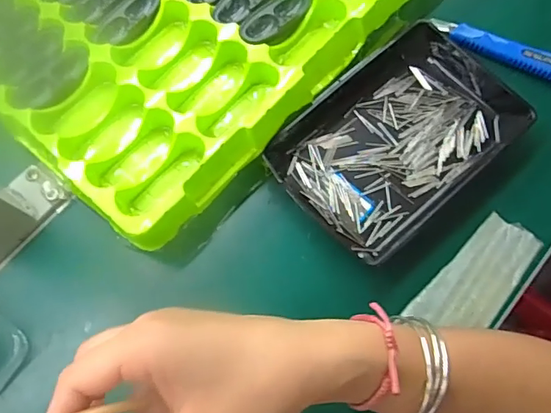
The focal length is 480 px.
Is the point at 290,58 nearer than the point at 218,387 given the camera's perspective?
No

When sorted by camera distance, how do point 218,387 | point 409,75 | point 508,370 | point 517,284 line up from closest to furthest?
point 218,387 → point 508,370 → point 517,284 → point 409,75

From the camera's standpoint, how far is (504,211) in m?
0.363

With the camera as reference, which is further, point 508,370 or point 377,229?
point 377,229

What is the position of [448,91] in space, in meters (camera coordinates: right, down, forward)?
(0.142, -0.095, 0.394)

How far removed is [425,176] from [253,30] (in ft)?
0.571

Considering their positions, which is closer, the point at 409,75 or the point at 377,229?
the point at 377,229

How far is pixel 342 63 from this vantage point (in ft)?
1.203

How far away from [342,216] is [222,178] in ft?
0.311

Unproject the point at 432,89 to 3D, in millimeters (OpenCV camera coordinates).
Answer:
(129, -96, 394)

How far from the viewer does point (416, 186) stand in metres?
0.371

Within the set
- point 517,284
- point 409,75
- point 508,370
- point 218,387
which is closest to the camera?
point 218,387

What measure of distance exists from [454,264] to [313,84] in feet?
0.550

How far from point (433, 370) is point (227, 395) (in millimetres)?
112

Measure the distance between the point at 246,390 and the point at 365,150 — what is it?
235mm

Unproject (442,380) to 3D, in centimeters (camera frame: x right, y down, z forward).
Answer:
(8.5, 8.9, 24.7)

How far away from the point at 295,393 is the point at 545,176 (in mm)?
282

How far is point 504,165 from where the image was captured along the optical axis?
1.215 feet

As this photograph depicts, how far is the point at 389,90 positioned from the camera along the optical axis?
0.395 meters

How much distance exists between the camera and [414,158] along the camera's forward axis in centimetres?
37.7

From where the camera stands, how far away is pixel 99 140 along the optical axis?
36.1 cm

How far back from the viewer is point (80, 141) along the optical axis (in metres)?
0.351

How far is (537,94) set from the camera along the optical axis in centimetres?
39.2
